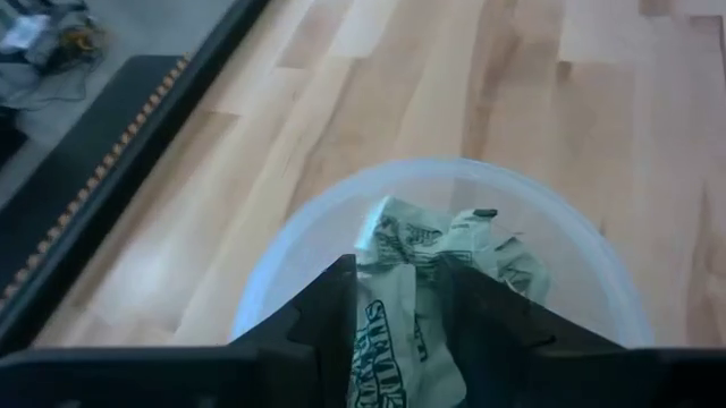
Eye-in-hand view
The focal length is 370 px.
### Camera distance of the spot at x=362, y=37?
302 millimeters

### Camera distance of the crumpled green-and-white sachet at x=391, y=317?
94 millimeters

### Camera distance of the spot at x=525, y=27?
261 millimeters

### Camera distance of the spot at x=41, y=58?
2227 millimeters

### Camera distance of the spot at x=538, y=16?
264 millimeters

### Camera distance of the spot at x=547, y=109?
221 millimeters

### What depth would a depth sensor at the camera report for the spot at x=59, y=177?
1689 millimeters

